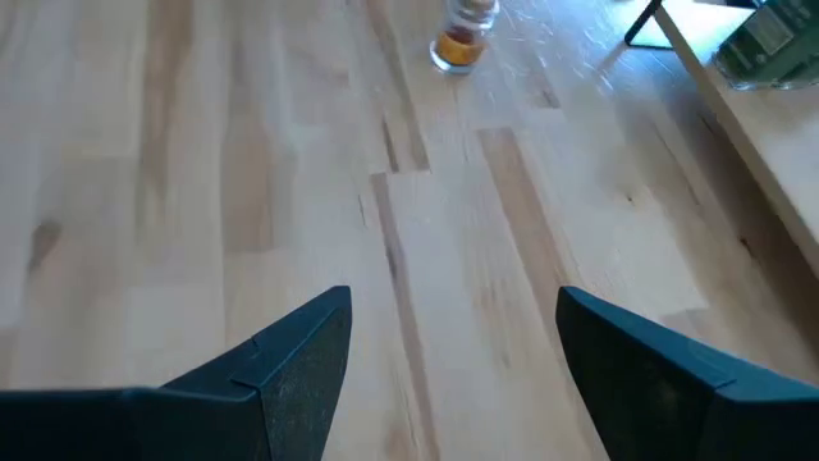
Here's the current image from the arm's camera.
lateral move to align with the green-lidded jar seen at [769, 51]: 25.6 cm to the right.
axial distance tip to the green-lidded jar seen at [769, 51]: 24.7 cm.
Wrist-cam up/down from the gripper's centerline toward the green-lidded jar seen at [769, 51]: Up.
